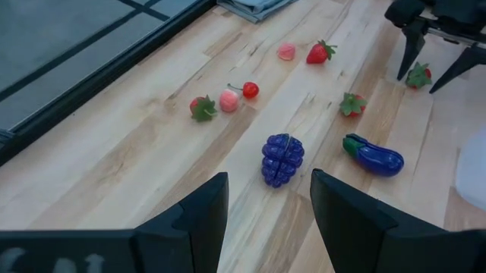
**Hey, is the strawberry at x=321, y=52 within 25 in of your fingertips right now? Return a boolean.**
true

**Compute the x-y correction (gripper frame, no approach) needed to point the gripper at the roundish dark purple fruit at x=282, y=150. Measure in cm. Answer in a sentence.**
To center the roundish dark purple fruit at x=282, y=150 on the tool axis, the gripper moves 3.2 cm to the right and 5.3 cm down.

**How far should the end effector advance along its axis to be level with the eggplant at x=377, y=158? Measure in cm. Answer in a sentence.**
Measured along the approach axis, the fingertips are short of the eggplant at x=377, y=158 by 17.6 cm.

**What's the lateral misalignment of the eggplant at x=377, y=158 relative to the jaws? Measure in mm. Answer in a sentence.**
The lateral move that lines the hand up with the eggplant at x=377, y=158 is 149 mm to the right.

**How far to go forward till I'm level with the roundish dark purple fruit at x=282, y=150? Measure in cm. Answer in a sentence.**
The approach-axis offset between the TCP and the roundish dark purple fruit at x=282, y=150 is 16.3 cm.

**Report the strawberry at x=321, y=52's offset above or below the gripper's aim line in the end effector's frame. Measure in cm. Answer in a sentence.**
The gripper's vertical error to the strawberry at x=321, y=52, expressed in its own frame, is 5.1 cm up.

